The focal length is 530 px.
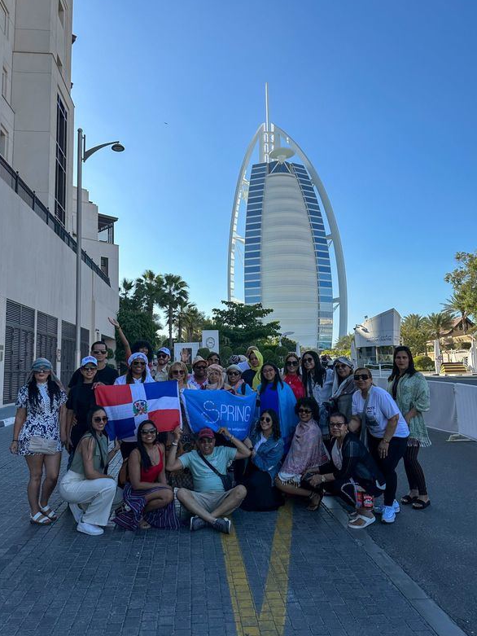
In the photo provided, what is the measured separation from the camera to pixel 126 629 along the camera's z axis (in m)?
3.50

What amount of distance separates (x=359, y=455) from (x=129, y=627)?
308 cm

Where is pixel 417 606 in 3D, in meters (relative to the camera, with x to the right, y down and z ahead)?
(1.28, 2.07, 3.83)

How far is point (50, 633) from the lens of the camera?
3437 mm

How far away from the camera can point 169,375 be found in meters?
7.21

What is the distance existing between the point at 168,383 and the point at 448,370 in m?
49.3

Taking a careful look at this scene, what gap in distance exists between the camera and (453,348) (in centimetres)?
7671

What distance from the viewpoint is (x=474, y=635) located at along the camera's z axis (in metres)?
3.49

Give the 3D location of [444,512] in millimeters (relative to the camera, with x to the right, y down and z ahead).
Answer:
(2414, 2277, 6244)

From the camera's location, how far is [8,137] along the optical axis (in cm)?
2679

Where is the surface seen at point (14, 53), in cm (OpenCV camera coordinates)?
(-1199, -1415, 2821)

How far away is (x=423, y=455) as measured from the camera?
9886mm

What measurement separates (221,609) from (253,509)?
260cm

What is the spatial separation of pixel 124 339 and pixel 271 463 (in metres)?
3.34

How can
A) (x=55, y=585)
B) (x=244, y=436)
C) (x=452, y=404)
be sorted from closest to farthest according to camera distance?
1. (x=55, y=585)
2. (x=244, y=436)
3. (x=452, y=404)

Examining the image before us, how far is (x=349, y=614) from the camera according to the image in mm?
3702

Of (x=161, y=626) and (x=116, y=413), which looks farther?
(x=116, y=413)

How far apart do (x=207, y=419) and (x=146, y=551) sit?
83.6 inches

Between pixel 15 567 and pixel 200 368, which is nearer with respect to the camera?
pixel 15 567

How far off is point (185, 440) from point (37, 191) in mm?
24989

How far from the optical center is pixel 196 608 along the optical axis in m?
3.80

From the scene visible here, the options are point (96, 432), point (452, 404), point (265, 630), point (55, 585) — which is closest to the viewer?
point (265, 630)
